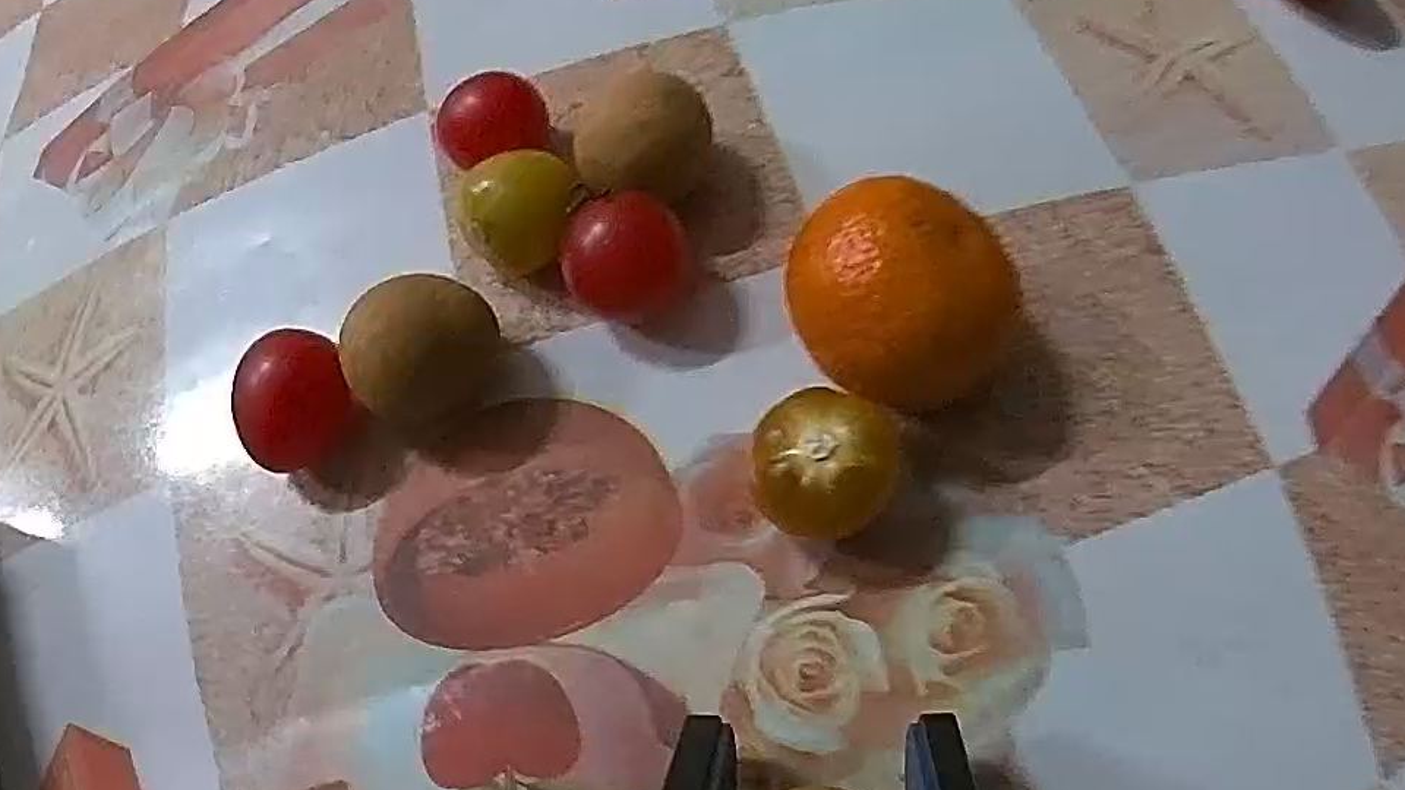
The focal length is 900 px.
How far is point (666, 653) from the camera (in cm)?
14.0
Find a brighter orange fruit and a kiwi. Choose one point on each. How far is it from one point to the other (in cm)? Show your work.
Brighter orange fruit: at (905, 299), depth ≈ 12.6 cm
Kiwi: at (646, 133), depth ≈ 14.2 cm
Gap in the image plane ≈ 5.4 cm
Depth gap = 14.2 - 12.6 = 1.6 cm
Total distance = √(gap in the image plane² + depth gap²) = √(5.4² + 1.6²) = 5.6 cm
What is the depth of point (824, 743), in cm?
13.7
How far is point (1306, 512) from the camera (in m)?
0.153
